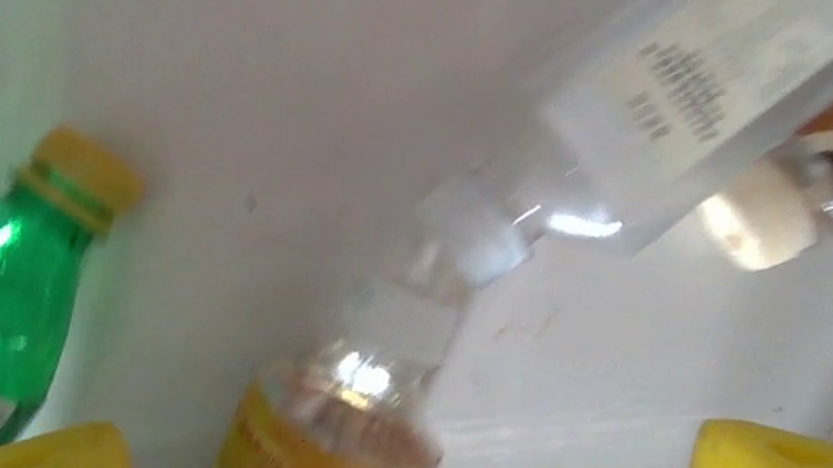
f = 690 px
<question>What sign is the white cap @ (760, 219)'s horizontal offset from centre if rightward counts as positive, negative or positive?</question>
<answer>positive</answer>
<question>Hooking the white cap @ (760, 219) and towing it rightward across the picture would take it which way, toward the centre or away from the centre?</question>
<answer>away from the centre</answer>
